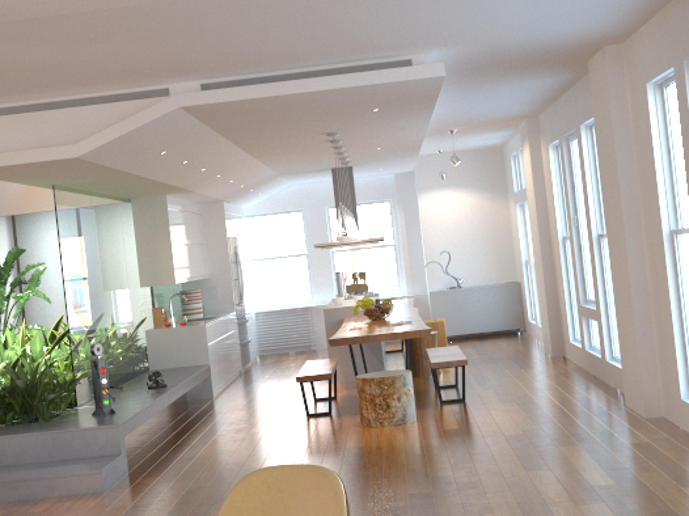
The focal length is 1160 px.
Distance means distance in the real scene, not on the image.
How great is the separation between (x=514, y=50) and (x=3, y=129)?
3.60 metres

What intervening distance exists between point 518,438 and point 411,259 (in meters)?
9.48

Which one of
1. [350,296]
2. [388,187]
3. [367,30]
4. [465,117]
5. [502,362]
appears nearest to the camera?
[367,30]

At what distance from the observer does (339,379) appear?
12.9 meters

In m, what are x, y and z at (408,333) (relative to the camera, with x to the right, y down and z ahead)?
(0.54, 0.64, 9.89)

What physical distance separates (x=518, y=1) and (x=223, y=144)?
442cm

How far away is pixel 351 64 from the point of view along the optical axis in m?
7.89

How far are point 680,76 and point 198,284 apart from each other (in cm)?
922

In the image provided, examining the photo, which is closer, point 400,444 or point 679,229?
point 679,229

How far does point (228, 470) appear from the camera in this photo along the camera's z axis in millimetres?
8098

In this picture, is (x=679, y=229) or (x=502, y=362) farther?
(x=502, y=362)

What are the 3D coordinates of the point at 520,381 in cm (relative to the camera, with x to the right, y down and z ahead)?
(170, 120, 1129)

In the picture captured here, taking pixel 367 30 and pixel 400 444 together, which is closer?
pixel 367 30

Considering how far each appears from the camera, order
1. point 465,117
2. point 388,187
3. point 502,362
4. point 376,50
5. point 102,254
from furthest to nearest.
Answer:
point 388,187
point 502,362
point 465,117
point 102,254
point 376,50

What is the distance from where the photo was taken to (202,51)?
22.6ft

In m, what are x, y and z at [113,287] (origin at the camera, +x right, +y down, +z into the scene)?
(-2.30, 0.29, 11.50)

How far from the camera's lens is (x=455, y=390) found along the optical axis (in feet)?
36.5

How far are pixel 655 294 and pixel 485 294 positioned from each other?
844 centimetres

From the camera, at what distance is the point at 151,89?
26.1ft

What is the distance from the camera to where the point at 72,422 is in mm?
8754

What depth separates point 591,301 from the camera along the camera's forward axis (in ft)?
37.0

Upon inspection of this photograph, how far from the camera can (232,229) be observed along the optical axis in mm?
15758

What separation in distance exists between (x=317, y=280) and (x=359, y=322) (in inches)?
237
